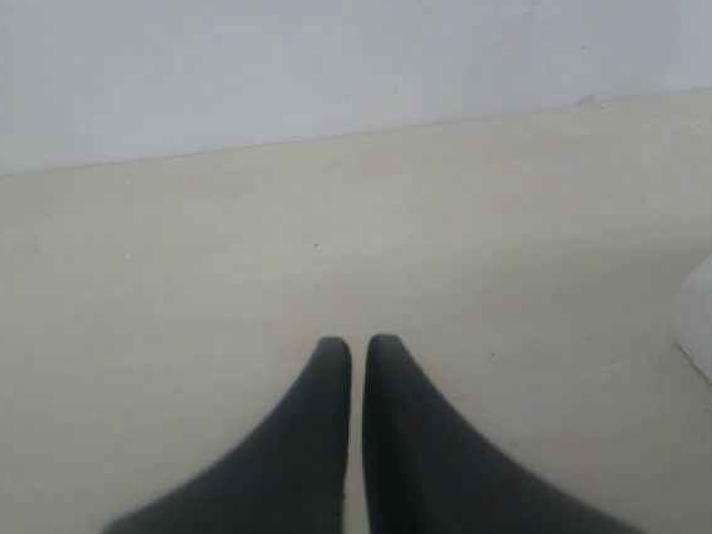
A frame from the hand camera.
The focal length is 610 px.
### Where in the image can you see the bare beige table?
(214, 288)

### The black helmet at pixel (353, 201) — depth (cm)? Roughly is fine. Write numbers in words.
No black helmet in this image.

